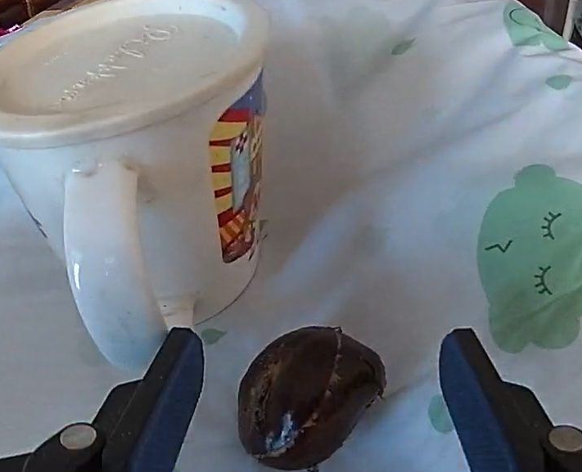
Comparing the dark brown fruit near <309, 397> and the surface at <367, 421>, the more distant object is the surface at <367, 421>.
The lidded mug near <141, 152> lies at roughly 4.5 inches from the camera.
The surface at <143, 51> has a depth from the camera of 5.7 inches.
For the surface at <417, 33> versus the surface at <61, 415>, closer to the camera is the surface at <61, 415>.
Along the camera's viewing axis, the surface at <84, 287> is 4.2 inches out.
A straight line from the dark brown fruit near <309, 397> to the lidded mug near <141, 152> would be 2.8 inches long.
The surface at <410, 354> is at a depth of 5.9 inches.
